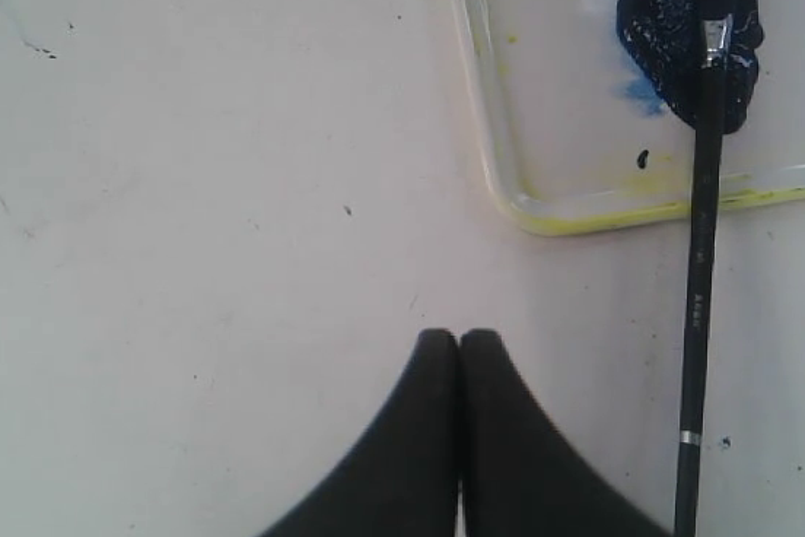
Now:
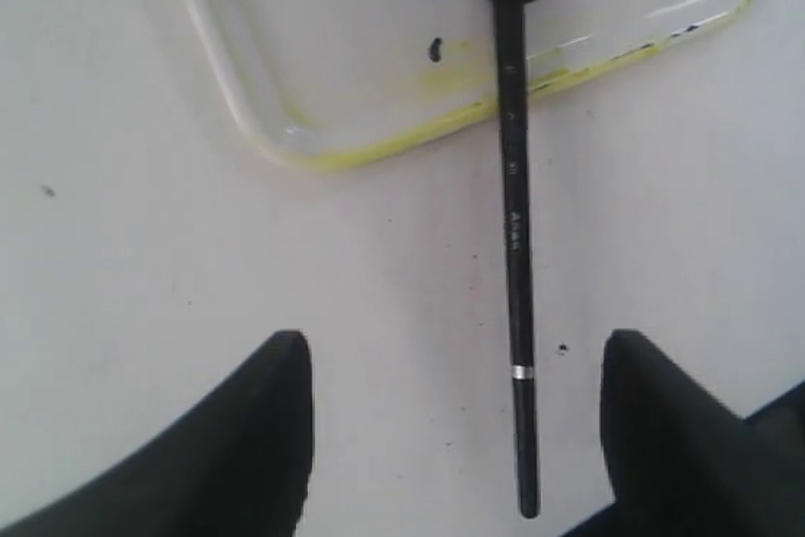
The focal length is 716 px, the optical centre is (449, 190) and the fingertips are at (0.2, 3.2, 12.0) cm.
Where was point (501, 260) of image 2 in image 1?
[679, 339]
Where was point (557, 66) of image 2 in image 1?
[745, 187]
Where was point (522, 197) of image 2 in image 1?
[706, 283]
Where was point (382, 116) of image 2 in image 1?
[593, 200]
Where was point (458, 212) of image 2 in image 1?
[644, 292]
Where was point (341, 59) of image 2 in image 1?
[568, 152]
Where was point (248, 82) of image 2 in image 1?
[499, 157]
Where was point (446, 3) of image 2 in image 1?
[657, 125]
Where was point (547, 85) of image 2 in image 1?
[735, 200]
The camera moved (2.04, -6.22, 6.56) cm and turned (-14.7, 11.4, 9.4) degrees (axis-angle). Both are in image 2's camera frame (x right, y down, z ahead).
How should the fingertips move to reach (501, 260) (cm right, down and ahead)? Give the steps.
In image 1: (679, 339)
Lens distortion: small
Without the rotation = (679, 339) rotated by (14.7, -11.4, -9.4) degrees = (532, 125)
Shift in y = 125 - 260 = -135 px
Pixels from centre = 125 - 190 = -65 px
Depth = (focal length · move down - pixels from centre · move ahead) / shift = (716 · (-6.22) - (-65) · 6.56) / (-135) = (-4453.52 - (-426.4)) / (-135) = -4027.12 / (-135) = 29.8 cm
Right of the camera = (x - centre x) · depth / focal length = (501 - 449) · 29.8 / 716 = 2.2 cm
Down from the camera = (y - centre y) · depth / focal length = (260 - 190) · 29.8 / 716 = 2.9 cm
Offset = (right, down, depth) - fingertips = (2.2, 2.9, 29.8) - (0.2, 3.2, 12.0) = (2.0, -0.3, 17.8) cm
Would the fingertips close on that exact spot? no
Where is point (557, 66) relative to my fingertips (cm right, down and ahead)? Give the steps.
In image 1: (745, 187)
Lens distortion: small
Without the rotation = (745, 187) rotated by (14.7, -11.4, -9.4) degrees = (578, -32)
Shift in y = -32 - 66 = -98 px
Pixels from centre = -32 - 190 = -222 px
Depth = (focal length · move down - pixels from centre · move ahead) / shift = (716 · (-6.22) - (-222) · 6.56) / (-98) = (-4453.52 - (-1456.32)) / (-98) = -2997.2 / (-98) = 30.6 cm
Right of the camera = (x - centre x) · depth / focal length = (557 - 449) · 30.6 / 716 = 4.6 cm
Down from the camera = (y - centre y) · depth / focal length = (66 - 190) · 30.6 / 716 = -5.3 cm
Offset = (right, down, depth) - fingertips = (4.6, -5.3, 30.6) - (0.2, 3.2, 12.0) = (4.4, -8.5, 18.6) cm
Would the fingertips close on that exact spot? no
